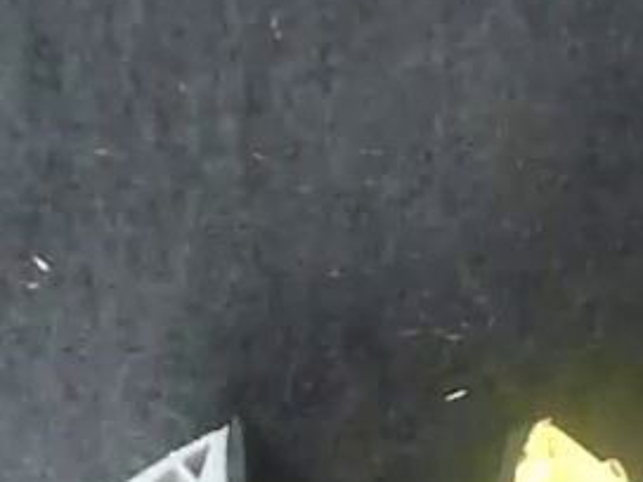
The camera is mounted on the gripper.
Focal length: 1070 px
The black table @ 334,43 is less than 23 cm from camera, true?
Yep

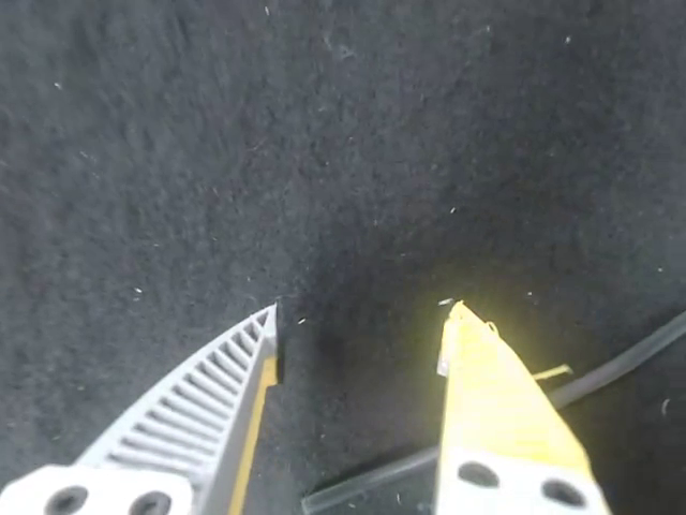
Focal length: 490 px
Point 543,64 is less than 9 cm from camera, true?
Nope

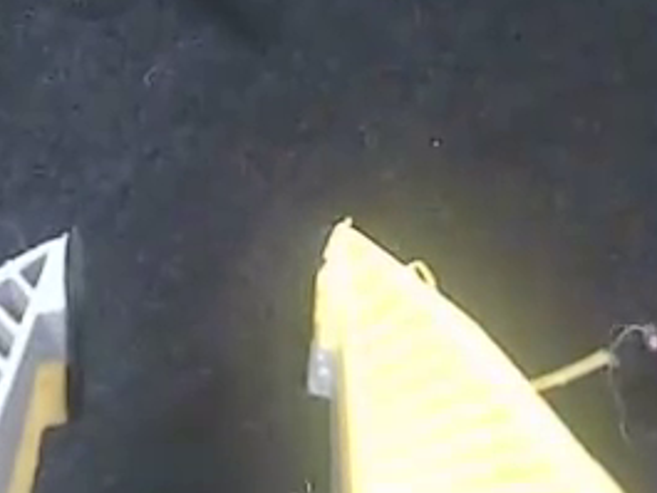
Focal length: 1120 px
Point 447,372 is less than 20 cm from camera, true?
Yep

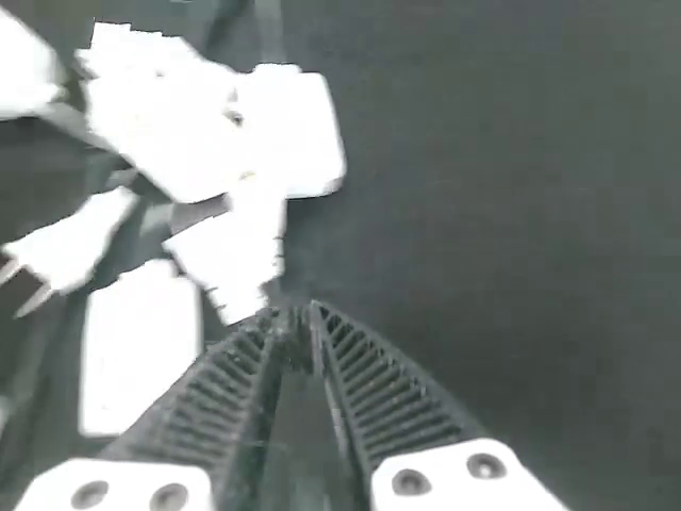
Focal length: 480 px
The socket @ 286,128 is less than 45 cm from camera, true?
Yep

